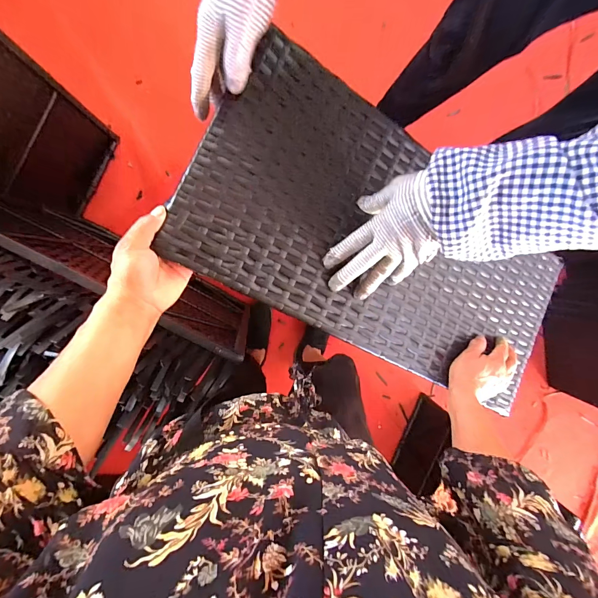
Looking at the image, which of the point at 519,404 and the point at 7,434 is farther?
the point at 519,404

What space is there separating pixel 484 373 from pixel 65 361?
514 mm

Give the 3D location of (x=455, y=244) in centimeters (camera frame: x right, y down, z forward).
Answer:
(15.6, -5.4, 32.6)

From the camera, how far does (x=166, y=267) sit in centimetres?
36.4

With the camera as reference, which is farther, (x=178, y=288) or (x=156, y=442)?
(x=156, y=442)

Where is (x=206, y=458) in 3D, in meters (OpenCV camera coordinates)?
(-0.072, 0.125, 0.257)

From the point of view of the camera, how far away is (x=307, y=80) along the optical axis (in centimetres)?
39.3

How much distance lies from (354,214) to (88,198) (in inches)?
38.34

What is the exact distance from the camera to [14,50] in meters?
0.601

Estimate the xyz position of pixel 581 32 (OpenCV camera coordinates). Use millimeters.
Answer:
(1105, -1043, 1284)

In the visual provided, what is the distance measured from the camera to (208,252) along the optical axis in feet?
1.192

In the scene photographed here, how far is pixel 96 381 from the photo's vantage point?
0.947 ft

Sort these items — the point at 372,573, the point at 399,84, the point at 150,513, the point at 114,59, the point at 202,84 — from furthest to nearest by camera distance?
the point at 114,59 > the point at 399,84 > the point at 202,84 > the point at 150,513 > the point at 372,573

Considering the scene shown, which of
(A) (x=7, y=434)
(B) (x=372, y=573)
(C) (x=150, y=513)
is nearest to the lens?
(B) (x=372, y=573)

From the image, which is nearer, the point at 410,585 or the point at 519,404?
the point at 410,585

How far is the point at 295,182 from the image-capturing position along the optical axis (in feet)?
1.300

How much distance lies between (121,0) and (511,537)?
1565 millimetres

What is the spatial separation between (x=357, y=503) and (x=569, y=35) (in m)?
1.922

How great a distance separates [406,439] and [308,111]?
1.268 metres

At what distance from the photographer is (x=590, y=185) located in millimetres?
260

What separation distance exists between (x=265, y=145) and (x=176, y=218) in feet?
0.437

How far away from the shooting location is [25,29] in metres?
0.984

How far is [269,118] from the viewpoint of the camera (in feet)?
1.241
